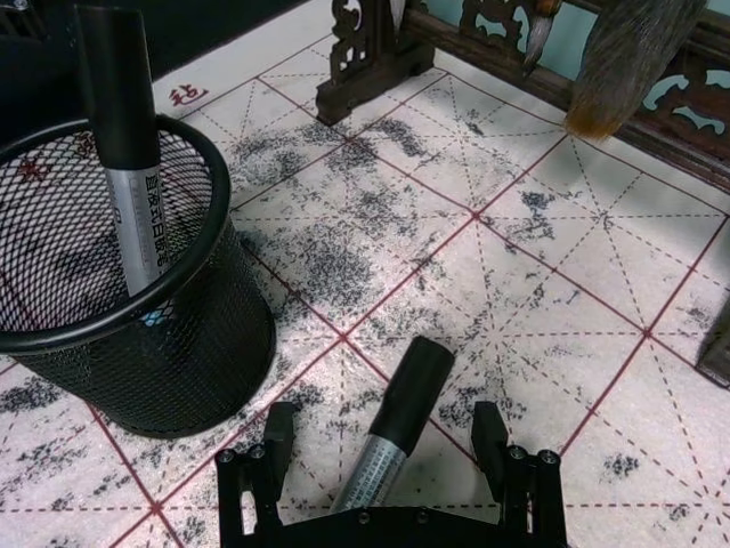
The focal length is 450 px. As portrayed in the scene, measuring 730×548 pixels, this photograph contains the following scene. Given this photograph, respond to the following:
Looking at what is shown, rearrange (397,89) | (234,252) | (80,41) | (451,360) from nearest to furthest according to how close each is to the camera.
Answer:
(80,41)
(234,252)
(451,360)
(397,89)

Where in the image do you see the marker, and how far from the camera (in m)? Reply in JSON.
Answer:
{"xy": [392, 418], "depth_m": 0.170}

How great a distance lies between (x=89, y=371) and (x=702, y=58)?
0.237 m

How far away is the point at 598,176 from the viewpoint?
0.851 ft

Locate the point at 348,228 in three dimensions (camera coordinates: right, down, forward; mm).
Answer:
(-7, -24, 241)

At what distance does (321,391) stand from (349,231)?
0.087 m

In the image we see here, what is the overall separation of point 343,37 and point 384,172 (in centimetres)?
8.1

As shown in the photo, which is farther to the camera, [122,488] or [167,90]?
[167,90]

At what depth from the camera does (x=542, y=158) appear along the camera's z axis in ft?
0.880

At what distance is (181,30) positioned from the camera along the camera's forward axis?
14.04 inches

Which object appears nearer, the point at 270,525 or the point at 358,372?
the point at 270,525

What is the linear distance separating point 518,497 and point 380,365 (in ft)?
0.271

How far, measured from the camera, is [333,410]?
188 mm

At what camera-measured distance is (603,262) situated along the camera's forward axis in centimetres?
22.6

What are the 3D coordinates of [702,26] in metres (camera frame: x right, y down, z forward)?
(0.121, -0.088, 0.159)

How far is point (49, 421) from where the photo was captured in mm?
188

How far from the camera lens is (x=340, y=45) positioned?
10.22 inches

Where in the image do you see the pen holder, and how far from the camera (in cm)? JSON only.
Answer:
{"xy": [172, 344], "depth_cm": 13.4}

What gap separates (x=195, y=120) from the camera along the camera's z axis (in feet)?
0.965
